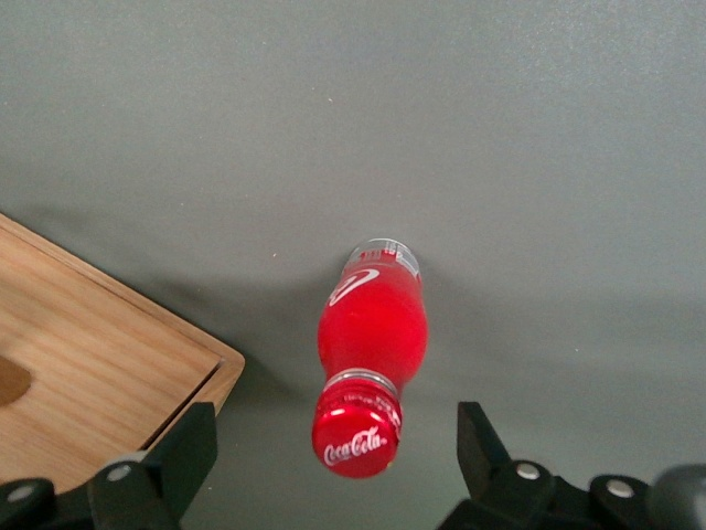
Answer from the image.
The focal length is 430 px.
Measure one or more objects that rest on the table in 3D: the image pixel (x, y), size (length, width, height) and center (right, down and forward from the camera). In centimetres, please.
red coca-cola bottle: [373, 334], [4.6, 3.6, 18.4], [1.2, 2.1, 21.3] cm

